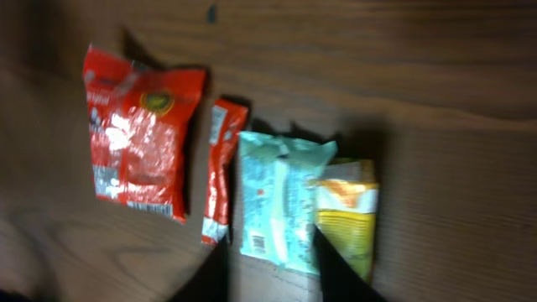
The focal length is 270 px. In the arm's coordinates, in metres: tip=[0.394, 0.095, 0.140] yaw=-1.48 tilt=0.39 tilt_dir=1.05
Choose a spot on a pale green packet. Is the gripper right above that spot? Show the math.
Pale green packet: pixel (284, 162)
Spot straight below the gripper: (317, 164)
Offset right in the image ~ -0.027 m
Offset up in the image ~ -0.002 m
Image right, in the arm's axes = (cos(yaw), sin(yaw)) = (cos(-1.48), sin(-1.48)) = (0.091, -0.996)
Image up, in the arm's axes = (-sin(yaw), cos(yaw)) = (0.996, 0.091)
Move = offset right * image right + offset up * image up = -0.027 * (0.091, -0.996) + (-0.002) * (0.996, 0.091) = (-0.004, 0.027) m
Goal = tip + move = (0.394, 0.095) + (-0.004, 0.027) = (0.390, 0.122) m
Length of the move = sqrt((-0.004)**2 + 0.027**2) = 0.027 m
Lined up (within 0.02 m)? 0.027 >= 0.02, so no
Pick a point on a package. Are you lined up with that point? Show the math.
Package: pixel (143, 100)
Spot straight below the gripper: (317, 164)
Offset right in the image ~ -0.152 m
Offset up in the image ~ 0.047 m
Image right, in the arm's axes = (cos(yaw), sin(yaw)) = (cos(-1.48), sin(-1.48)) = (0.091, -0.996)
Image up, in the arm's axes = (-sin(yaw), cos(yaw)) = (0.996, 0.091)
Move = offset right * image right + offset up * image up = -0.152 * (0.091, -0.996) + 0.047 * (0.996, 0.091) = (0.033, 0.156) m
Goal = tip + move = (0.394, 0.095) + (0.033, 0.156) = (0.427, 0.251) m
Length of the move = sqrt(0.033**2 + 0.156**2) = 0.159 m
Lined up (within 0.02 m)? 0.159 >= 0.02, so no
